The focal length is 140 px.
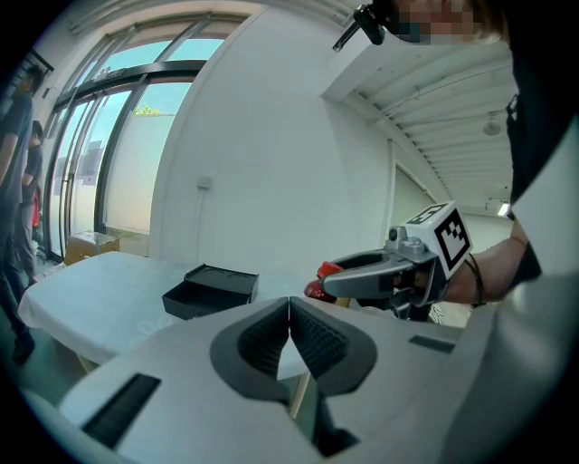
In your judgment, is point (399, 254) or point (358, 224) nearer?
point (399, 254)

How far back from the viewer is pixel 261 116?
0.906 m

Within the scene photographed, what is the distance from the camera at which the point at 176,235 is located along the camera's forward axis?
0.821 m

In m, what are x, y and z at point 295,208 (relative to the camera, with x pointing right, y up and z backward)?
(0.041, 0.178, -1.084)

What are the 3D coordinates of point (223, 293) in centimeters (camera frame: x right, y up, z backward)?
(-21.3, -20.0, -39.2)

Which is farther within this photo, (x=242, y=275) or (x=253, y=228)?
(x=253, y=228)

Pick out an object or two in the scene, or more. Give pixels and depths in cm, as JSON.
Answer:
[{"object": "box", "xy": [211, 290], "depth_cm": 39.1}]

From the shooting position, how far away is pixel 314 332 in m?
0.072

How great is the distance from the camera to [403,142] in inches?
58.50

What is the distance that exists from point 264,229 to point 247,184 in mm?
361

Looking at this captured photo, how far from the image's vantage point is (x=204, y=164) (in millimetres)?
833

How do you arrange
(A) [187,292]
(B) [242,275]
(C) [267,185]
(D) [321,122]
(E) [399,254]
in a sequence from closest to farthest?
1. (E) [399,254]
2. (A) [187,292]
3. (B) [242,275]
4. (C) [267,185]
5. (D) [321,122]

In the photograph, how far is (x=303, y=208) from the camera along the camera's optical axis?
1.109 meters

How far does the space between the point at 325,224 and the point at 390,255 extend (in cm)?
106.2

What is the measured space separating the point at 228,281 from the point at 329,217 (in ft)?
3.271

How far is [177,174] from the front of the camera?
0.775m

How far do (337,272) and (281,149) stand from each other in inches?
43.40

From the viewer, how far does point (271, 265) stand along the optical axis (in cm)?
107.3
